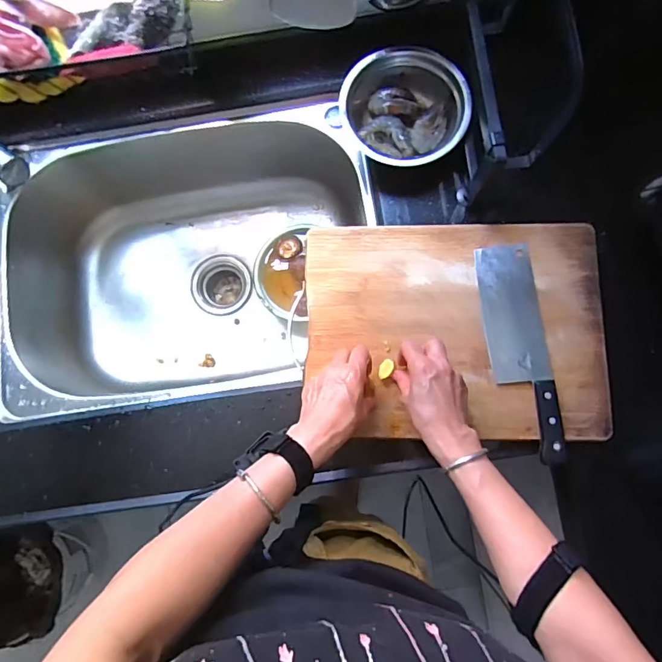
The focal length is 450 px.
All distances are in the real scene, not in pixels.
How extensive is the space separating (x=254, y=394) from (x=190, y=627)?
288 mm

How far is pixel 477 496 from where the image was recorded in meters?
0.42

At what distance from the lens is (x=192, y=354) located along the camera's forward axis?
806 millimetres

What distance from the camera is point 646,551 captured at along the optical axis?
1.710ft

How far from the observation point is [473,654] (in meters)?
0.23

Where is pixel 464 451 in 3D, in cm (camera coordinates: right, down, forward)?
(13.3, 12.0, 44.4)

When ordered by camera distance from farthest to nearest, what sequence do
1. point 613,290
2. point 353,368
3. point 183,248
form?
1. point 183,248
2. point 613,290
3. point 353,368

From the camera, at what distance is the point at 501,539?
0.40 metres

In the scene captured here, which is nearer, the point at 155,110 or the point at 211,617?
the point at 211,617

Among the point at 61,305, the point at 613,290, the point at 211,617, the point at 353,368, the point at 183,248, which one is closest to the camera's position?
the point at 211,617

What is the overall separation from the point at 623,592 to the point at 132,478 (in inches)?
23.74

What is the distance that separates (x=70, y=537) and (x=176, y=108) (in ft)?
3.64

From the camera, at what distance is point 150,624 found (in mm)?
296

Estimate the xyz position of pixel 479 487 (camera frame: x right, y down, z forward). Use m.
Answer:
(0.140, 0.147, 0.420)

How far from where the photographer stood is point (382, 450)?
1.12 m

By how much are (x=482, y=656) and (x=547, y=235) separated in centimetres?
49.2

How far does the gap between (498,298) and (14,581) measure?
1.41 meters

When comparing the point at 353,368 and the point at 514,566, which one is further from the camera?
the point at 353,368

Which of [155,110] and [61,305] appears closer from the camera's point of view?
[155,110]

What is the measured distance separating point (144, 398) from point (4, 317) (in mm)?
243

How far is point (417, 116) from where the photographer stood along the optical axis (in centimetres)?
61.1

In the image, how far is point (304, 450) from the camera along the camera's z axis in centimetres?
41.0

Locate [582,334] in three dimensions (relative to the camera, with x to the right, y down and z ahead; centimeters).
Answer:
(30.9, 0.5, 54.9)
